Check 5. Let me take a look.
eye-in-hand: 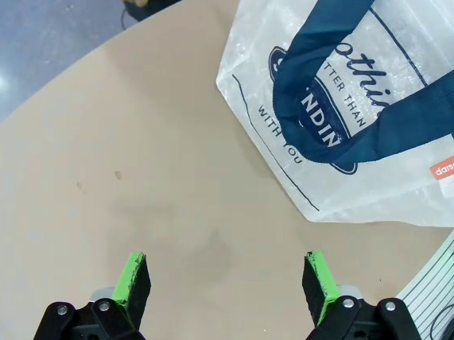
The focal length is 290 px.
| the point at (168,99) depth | 38.6 centimeters |
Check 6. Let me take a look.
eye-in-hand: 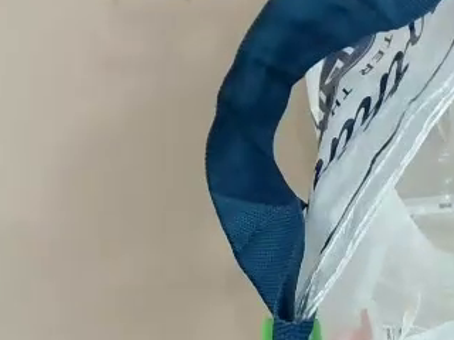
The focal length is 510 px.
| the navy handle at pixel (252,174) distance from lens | 13.4 centimeters |
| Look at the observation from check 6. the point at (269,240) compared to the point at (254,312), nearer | the point at (269,240) |
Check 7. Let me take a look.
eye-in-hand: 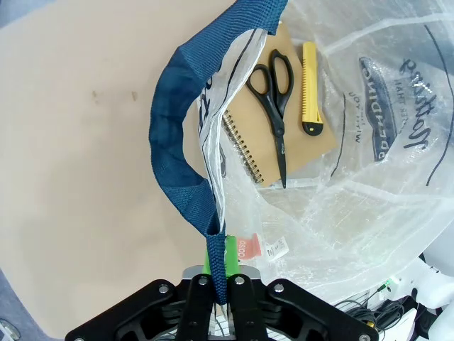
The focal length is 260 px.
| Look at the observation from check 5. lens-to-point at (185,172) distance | 37.8 centimeters |
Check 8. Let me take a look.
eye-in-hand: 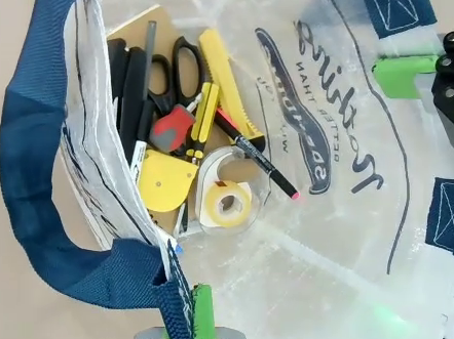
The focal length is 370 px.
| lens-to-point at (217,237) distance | 42.2 centimeters |
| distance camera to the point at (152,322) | 40.5 centimeters |
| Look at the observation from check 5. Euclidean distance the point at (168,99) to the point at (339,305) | 35.0 centimeters |
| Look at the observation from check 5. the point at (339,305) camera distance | 9.2 centimeters |
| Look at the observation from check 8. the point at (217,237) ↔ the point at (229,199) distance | 5.0 centimeters |
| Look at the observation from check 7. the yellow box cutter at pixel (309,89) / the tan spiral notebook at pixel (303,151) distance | 9.4 centimeters |
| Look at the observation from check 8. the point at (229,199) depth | 40.8 centimeters |
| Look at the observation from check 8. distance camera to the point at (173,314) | 10.1 centimeters |
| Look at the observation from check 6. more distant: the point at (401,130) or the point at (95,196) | the point at (95,196) |
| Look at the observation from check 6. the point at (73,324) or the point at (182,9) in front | the point at (182,9) |
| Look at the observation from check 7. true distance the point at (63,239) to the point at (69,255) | 3.1 centimeters |
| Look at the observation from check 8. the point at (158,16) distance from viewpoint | 35.8 centimeters |
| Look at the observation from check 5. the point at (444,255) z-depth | 40.7 centimeters |
